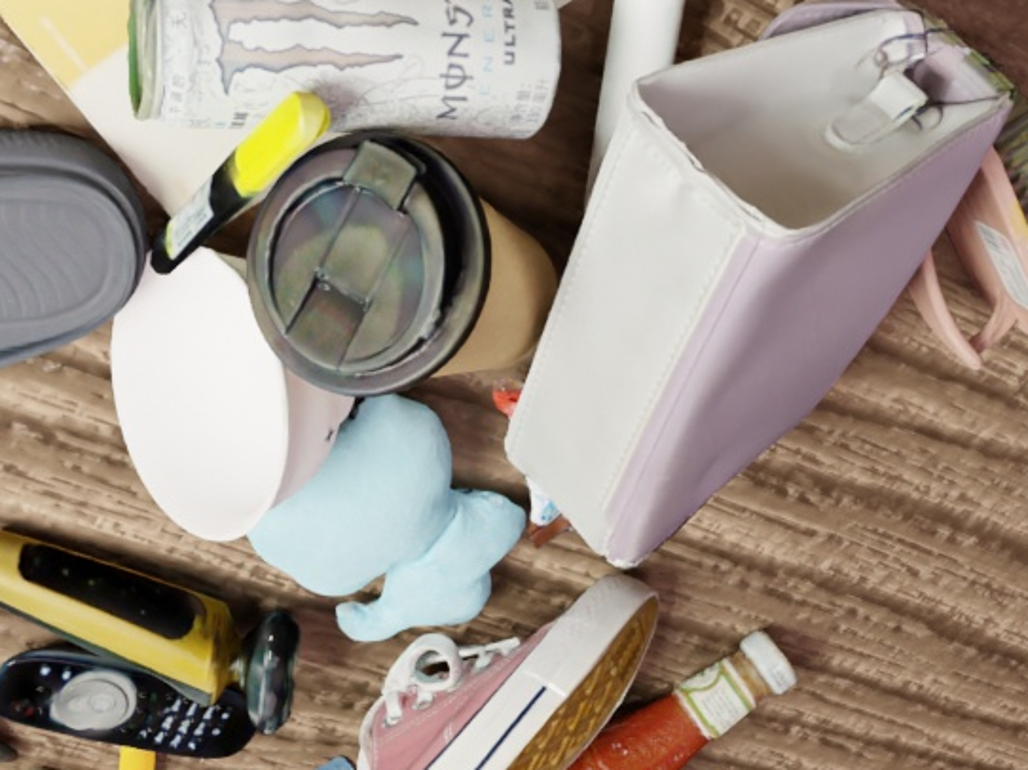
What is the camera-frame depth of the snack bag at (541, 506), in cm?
79.3
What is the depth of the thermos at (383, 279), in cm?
65.1
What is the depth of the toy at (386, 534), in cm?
78.8
